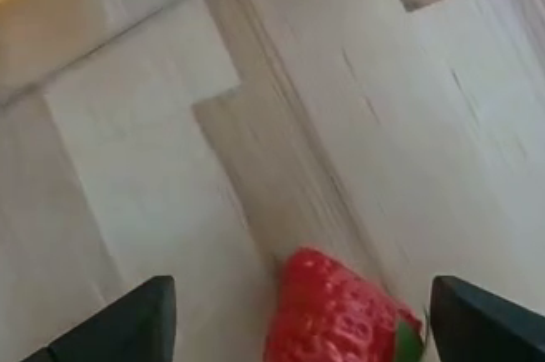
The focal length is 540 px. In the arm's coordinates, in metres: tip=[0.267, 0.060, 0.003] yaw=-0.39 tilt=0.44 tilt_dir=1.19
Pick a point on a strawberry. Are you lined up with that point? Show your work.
Strawberry: at (331, 341)
Going straight down, the gripper lands at: (320, 301)
Gap right in the picture ≈ 0.001 m
Gap up in the picture ≈ -0.007 m
Picture right, in the arm's axes = (cos(yaw), sin(yaw)) = (cos(-0.39), sin(-0.39)) = (0.925, -0.380)
Picture up, in the arm's axes = (-sin(yaw), cos(yaw)) = (0.380, 0.925)
Move = gap right × picture right + gap up × picture up = 0.001 × (0.925, -0.380) + (-0.007) × (0.380, 0.925) = (-0.002, -0.007) m
Goal = tip + move = (0.267, 0.060) + (-0.002, -0.007) = (0.265, 0.053) m
Length of the move = √((-0.002)² + (-0.007)²) = 0.007 m
Lined up (within 0.02 m)? 0.007 < 0.02, so yes
